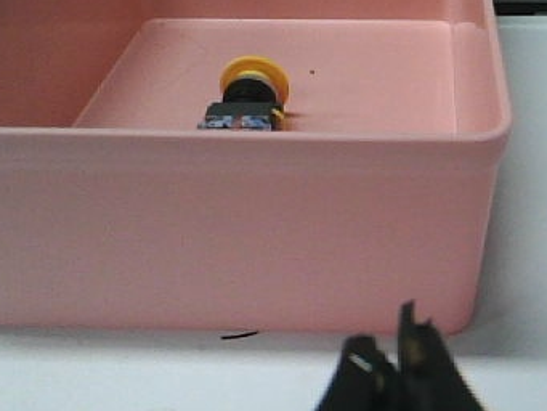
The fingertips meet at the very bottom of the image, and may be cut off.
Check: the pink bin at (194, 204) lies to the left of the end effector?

yes

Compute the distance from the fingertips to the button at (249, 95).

31.8 centimetres

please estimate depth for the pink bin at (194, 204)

27.8 centimetres

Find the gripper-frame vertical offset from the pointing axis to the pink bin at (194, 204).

3.6 centimetres down

